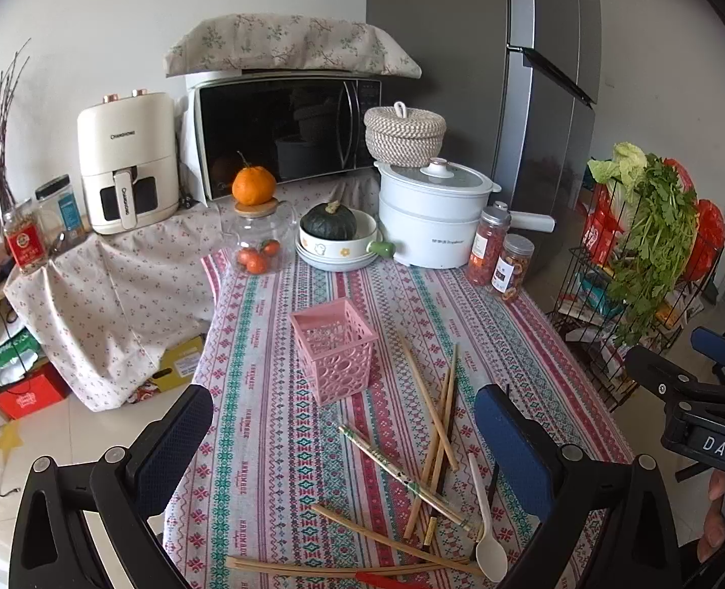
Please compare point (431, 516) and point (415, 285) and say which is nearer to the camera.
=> Point (431, 516).
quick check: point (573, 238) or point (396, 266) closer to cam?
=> Point (396, 266).
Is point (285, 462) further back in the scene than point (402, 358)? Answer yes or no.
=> No.
